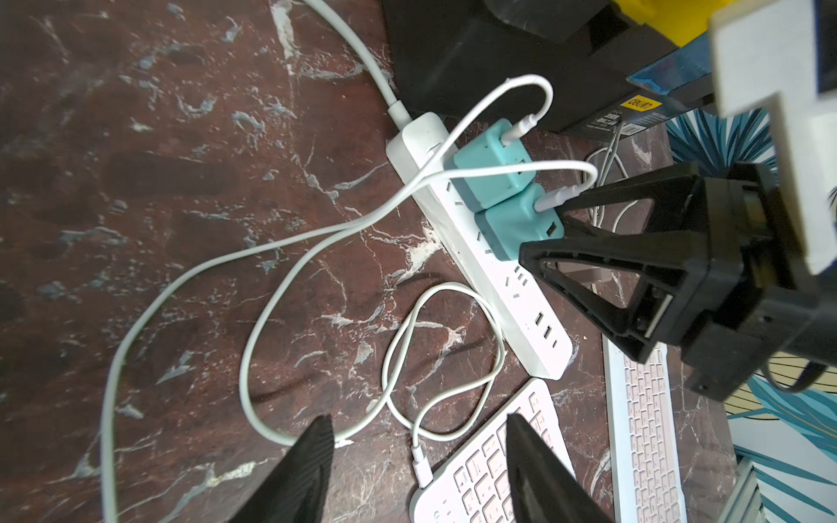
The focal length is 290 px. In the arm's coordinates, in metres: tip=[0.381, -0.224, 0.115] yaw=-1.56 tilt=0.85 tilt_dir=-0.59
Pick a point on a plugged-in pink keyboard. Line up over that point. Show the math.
Plugged-in pink keyboard: pixel (479, 470)
Going straight down, the gripper lands at: (329, 380)
Error right in the picture ≈ 0.112 m
Error up in the picture ≈ -0.068 m
Picture right, in the arm's axes = (cos(yaw), sin(yaw)) = (cos(-1.56), sin(-1.56)) = (0.011, -1.000)
Picture up, in the arm's axes = (-sin(yaw), cos(yaw)) = (1.000, 0.011)
Move = error right * picture right + error up * picture up = 0.112 * (0.011, -1.000) + (-0.068) * (1.000, 0.011) = (-0.067, -0.113) m
Goal = tip + move = (0.381, -0.224) + (-0.067, -0.113) = (0.314, -0.337) m
Length of the move = sqrt((-0.067)^2 + (-0.113)^2) = 0.131 m
Lined up to begin with (within 0.02 m)? 0.131 >= 0.02, so no
